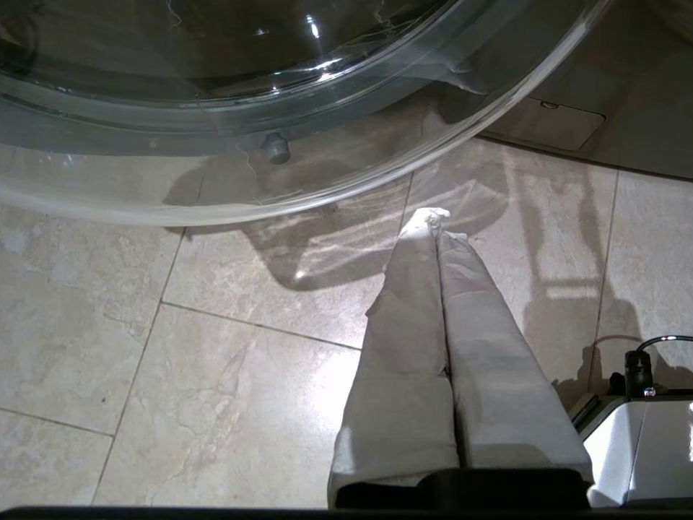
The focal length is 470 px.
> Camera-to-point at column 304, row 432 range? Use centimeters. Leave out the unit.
69.6
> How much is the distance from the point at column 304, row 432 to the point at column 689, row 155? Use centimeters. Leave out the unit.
71.3
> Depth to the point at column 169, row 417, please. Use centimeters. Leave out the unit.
71.6
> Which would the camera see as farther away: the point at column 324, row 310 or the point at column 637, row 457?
point at column 324, row 310
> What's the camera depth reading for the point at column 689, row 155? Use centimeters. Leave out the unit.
66.6
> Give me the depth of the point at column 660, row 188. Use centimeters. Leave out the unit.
74.0
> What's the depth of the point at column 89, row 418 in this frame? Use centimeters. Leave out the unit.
72.7
